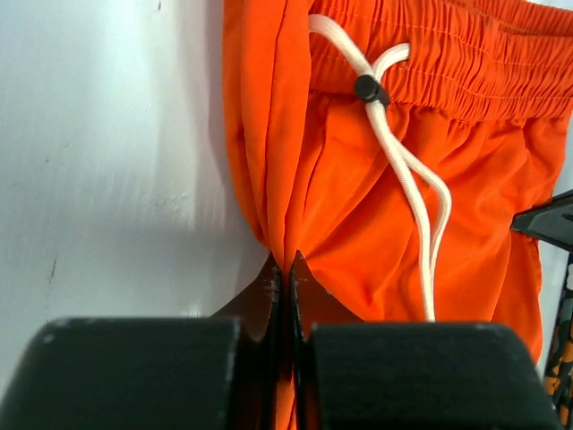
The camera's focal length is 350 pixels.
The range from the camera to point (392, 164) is 16.5 cm.
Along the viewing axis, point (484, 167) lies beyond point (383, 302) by 3.0 cm.
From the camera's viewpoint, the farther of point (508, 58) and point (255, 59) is point (508, 58).
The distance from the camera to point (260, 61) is 12.6 cm.
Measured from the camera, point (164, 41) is 12.2 cm away.
